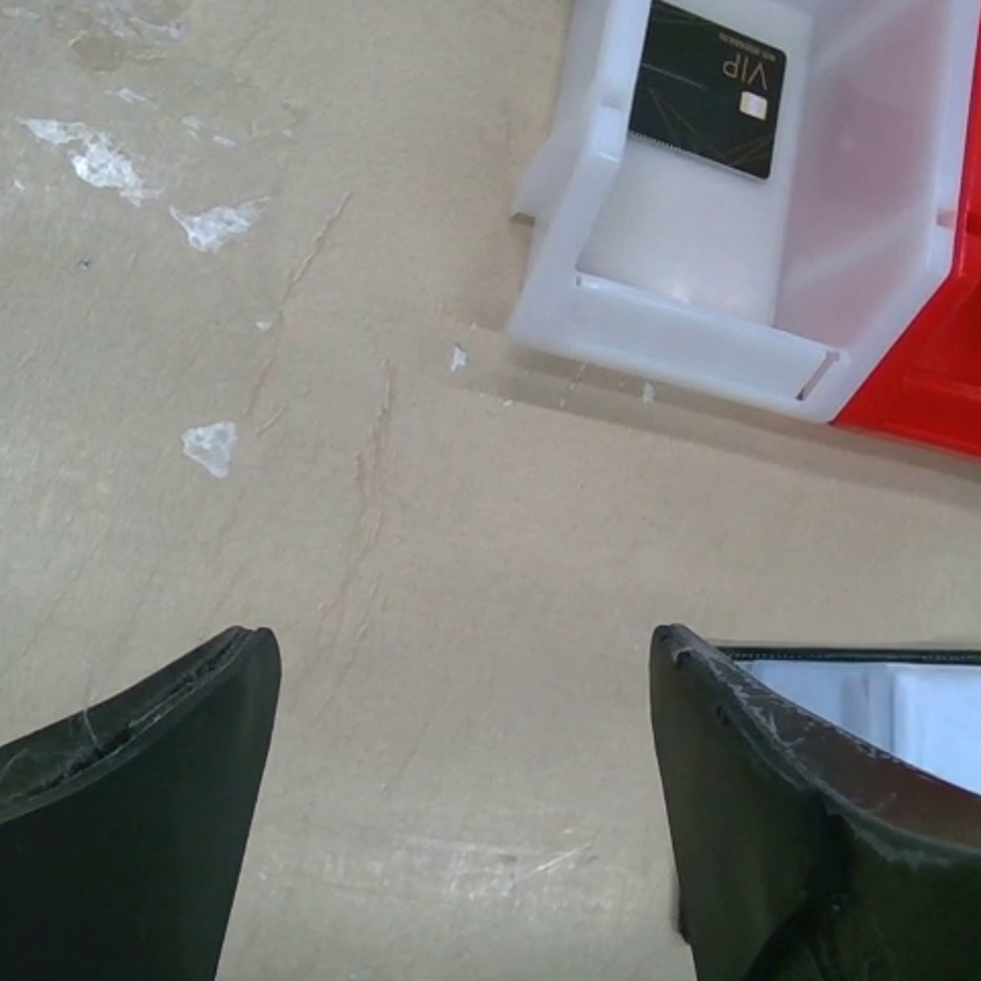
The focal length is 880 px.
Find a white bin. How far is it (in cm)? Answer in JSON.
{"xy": [730, 285], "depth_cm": 32.8}
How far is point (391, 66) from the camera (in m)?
0.295
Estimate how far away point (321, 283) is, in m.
0.284
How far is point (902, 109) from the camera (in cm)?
28.2
